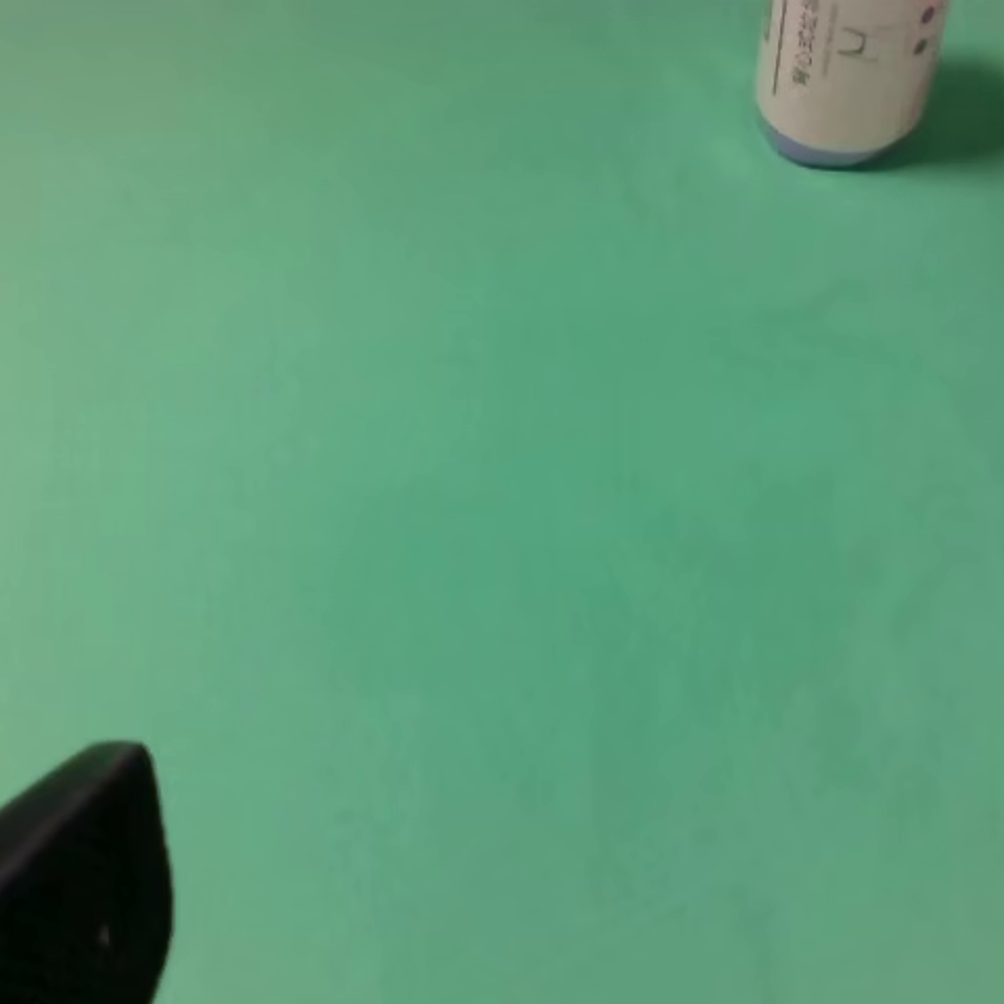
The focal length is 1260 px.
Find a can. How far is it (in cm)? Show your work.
Pixel: (850, 72)
Endpoints: (756, 83), (929, 83)
Size in pixels = 929 - 756 = 173 px
True size ≈ 5.9 cm
Distance from the camera = focal length × true size / size in pixels = 1260 × 5.9 / 173 = 43.0 cm
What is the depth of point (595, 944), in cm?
31.9
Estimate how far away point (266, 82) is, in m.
0.493
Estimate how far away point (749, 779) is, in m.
0.342
